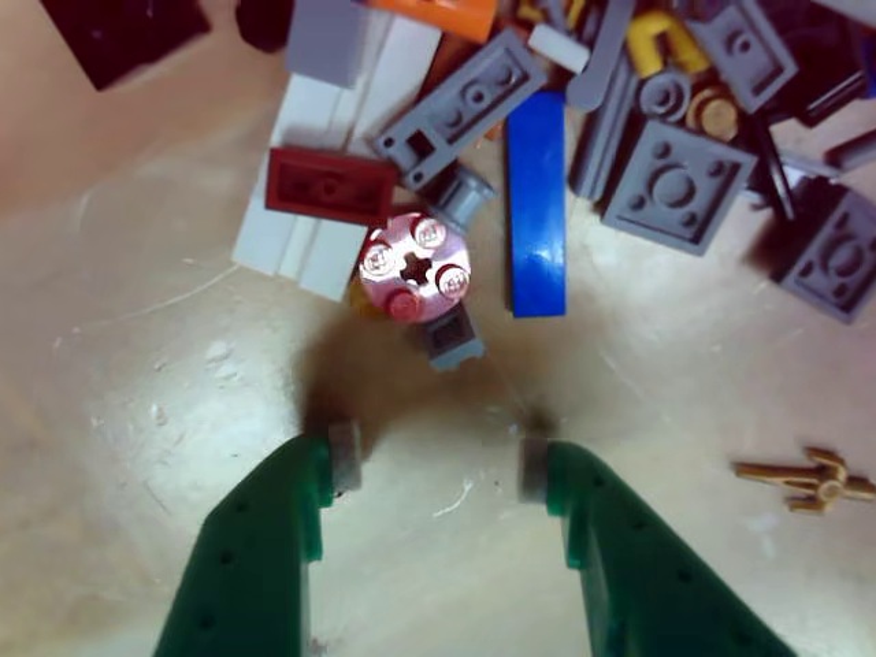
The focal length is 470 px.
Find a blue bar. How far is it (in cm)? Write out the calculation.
Position in the image: (537, 126)
Edge pixels: (509, 205), (562, 204)
Size in pixels = √((562 - 509)² + (205 - 204)²) = 53 px
Real size ≈ 1.2 cm
Depth = focal length · real size / size in pixels = 470 · 1.2 / 53 = 10.6 cm
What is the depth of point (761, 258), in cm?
11.4
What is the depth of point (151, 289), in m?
0.117
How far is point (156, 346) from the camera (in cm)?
12.1
